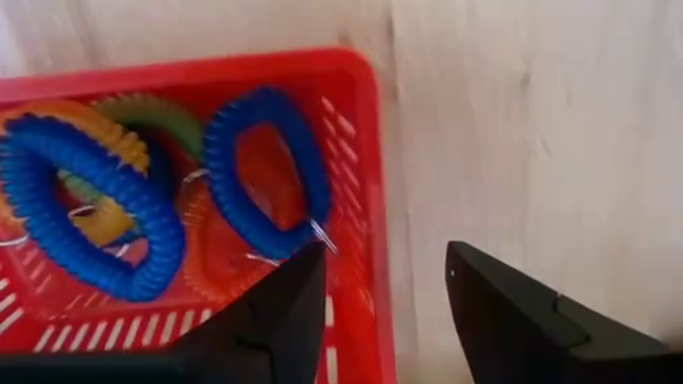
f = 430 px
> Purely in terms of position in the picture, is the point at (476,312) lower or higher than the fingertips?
lower
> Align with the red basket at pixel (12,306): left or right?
left
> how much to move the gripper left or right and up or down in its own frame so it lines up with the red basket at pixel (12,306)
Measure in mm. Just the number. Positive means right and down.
-140, 43
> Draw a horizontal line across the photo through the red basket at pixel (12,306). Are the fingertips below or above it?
above
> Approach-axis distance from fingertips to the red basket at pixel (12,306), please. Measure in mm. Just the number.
39
